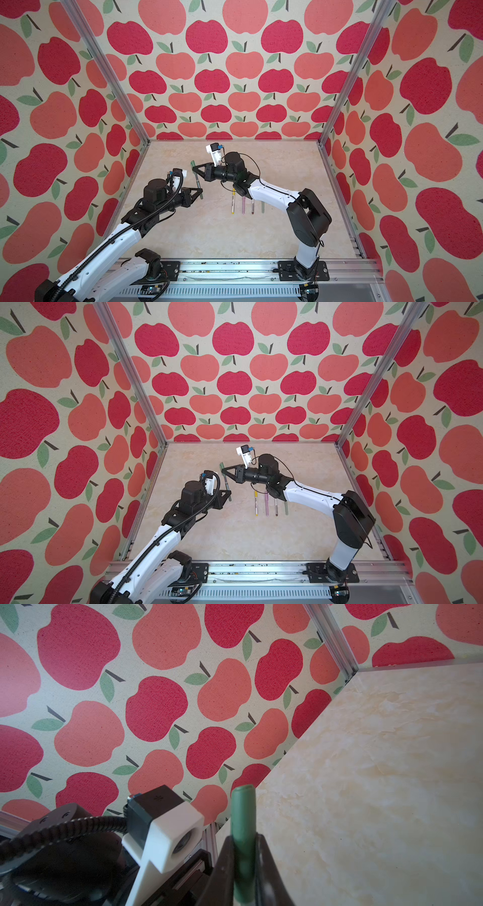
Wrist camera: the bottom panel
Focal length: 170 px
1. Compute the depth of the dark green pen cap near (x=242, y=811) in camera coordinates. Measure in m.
About 0.092m.
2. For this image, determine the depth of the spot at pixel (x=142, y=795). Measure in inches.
About 4.8in.
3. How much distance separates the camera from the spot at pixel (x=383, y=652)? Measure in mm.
About 481mm.
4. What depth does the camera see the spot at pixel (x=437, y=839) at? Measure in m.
About 0.227m.
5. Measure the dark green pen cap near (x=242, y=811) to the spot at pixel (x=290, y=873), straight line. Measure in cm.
About 33.5cm.
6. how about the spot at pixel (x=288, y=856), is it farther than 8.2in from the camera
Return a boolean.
True
